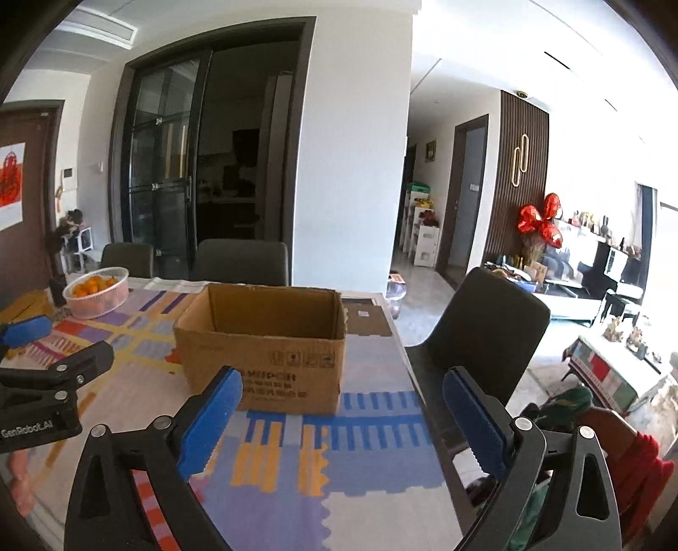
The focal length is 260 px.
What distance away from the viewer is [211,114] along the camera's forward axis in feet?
5.051

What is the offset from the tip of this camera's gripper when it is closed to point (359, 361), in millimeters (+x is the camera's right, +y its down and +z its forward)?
(33, 103, 384)

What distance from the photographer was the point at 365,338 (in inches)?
23.22

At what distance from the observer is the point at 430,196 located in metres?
3.867

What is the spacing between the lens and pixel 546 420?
1.147 feet

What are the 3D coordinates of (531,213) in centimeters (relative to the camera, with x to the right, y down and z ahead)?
(183.2, -76.3, 196.9)

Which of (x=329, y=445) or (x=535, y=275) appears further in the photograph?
(x=535, y=275)

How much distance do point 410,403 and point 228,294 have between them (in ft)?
1.208

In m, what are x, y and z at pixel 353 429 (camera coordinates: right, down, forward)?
(0.016, 0.207, 0.355)

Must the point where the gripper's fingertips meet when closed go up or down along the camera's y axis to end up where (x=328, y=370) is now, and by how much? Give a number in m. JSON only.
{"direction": "down", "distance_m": 0.065}

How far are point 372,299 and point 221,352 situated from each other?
0.549 metres

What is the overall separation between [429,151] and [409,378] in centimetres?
443.4

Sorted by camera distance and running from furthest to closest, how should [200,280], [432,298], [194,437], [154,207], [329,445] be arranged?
[432,298] > [154,207] > [200,280] > [329,445] > [194,437]

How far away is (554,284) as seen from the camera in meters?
2.331

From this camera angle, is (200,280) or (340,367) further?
(200,280)

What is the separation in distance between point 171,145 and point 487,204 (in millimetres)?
2802

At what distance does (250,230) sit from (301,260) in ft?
7.183

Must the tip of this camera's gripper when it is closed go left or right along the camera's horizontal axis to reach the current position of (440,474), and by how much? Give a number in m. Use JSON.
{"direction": "right", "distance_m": 0.134}

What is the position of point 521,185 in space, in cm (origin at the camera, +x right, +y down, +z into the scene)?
(178.1, -105.6, 199.6)

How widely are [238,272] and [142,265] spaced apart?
430 millimetres

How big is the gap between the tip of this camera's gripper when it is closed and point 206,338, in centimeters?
24.3

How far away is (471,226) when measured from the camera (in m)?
3.031

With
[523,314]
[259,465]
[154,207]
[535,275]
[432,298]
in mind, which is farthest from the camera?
[432,298]

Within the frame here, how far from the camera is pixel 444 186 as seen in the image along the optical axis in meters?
3.324

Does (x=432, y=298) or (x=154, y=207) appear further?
(x=432, y=298)

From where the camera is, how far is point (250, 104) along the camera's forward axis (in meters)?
1.602

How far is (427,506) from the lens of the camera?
0.764 ft
